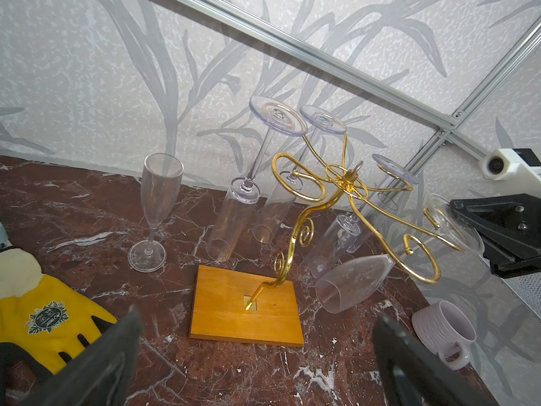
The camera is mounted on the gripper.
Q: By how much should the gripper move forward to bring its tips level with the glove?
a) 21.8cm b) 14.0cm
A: b) 14.0cm
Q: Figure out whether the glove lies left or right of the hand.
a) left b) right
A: a) left
